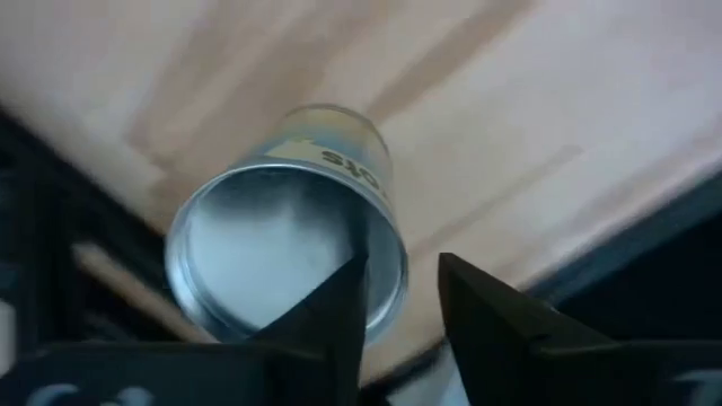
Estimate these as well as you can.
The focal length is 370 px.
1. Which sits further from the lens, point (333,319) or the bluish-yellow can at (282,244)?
Given the bluish-yellow can at (282,244) and point (333,319), the farther one from the lens is the bluish-yellow can at (282,244).
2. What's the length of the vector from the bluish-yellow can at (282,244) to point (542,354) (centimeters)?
Straight-line distance, the bluish-yellow can at (282,244) to point (542,354): 8.1 centimeters.
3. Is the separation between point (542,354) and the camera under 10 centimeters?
Yes.
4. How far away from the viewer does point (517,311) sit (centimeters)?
The estimated depth of point (517,311) from the camera is 6.9 centimeters.
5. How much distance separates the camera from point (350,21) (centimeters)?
The camera is separated from point (350,21) by 16.7 centimeters.
